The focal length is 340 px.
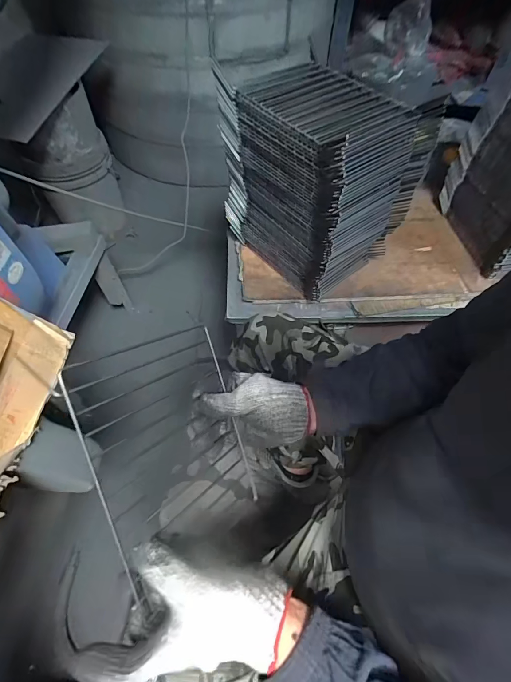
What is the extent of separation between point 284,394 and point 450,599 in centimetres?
23.6

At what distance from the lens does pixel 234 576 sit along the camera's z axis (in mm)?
296

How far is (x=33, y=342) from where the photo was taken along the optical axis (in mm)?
371

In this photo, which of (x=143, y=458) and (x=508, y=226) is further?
(x=508, y=226)

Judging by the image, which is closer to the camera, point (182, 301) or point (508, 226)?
point (508, 226)

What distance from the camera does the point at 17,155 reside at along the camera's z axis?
43.96 inches

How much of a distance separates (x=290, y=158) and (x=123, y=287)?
2.768ft

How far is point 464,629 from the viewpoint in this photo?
234 mm

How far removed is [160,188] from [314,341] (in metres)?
1.423

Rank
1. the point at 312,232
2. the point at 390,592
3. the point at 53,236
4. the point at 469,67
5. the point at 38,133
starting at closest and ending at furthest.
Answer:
the point at 390,592, the point at 312,232, the point at 53,236, the point at 38,133, the point at 469,67

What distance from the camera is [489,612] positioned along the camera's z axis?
0.725ft

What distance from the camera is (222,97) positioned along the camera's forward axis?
54.0 centimetres

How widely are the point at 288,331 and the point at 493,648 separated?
46.7 centimetres

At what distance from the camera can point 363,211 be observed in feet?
1.974

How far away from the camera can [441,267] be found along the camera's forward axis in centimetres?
80.2

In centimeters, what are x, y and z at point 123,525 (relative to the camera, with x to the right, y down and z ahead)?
(-21.8, 30.5, 56.4)

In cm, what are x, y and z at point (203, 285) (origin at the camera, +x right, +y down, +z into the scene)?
(-20.4, -21.7, 133.2)

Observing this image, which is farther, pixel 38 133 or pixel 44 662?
pixel 38 133

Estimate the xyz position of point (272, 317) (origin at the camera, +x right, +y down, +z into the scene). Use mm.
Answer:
(32, -45, 649)

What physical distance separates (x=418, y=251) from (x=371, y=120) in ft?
1.331

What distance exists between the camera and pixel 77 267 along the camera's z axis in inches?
39.26

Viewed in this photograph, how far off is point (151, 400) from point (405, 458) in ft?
1.425

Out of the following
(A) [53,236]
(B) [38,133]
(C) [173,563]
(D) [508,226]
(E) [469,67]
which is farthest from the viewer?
(E) [469,67]
